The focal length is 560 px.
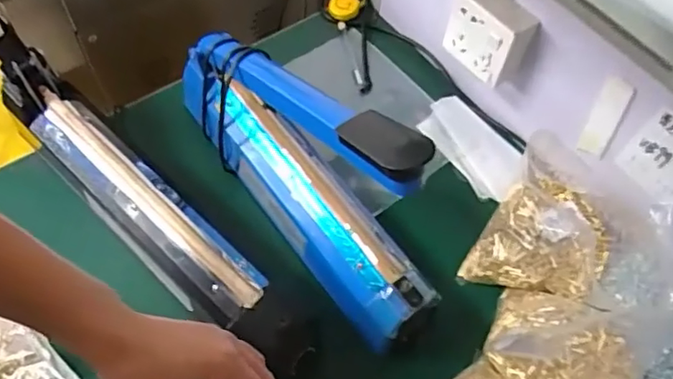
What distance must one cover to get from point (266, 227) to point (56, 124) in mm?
246

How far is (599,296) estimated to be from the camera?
22.34 inches

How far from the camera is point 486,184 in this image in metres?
0.685

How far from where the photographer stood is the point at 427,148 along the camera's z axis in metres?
0.395

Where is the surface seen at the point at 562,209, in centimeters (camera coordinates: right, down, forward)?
(23.8, 2.2, 59.3)

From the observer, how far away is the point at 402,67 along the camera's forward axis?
30.39 inches

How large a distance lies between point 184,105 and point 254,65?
0.211 metres

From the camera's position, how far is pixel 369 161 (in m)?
0.403

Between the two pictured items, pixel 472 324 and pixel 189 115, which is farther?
pixel 189 115

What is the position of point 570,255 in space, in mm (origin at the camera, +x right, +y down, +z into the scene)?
(243, 69, 585)

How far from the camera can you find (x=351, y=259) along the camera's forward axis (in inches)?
21.86

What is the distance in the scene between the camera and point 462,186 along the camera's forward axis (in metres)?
0.686

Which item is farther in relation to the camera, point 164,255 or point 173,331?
point 164,255

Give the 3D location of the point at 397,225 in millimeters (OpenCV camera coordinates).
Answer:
(71, 42, 661)

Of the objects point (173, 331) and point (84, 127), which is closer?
point (173, 331)

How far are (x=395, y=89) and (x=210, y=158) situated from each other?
25.6 cm

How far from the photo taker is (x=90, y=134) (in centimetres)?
57.9

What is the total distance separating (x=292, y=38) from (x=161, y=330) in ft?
1.846

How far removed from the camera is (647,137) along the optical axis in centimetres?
55.6

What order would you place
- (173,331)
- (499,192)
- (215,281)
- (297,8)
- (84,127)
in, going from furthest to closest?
(297,8)
(499,192)
(84,127)
(215,281)
(173,331)

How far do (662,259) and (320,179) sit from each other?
35.9 cm

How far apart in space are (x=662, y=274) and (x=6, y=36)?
698 millimetres

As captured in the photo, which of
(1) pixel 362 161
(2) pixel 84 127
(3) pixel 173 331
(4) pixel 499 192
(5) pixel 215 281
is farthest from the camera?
(4) pixel 499 192
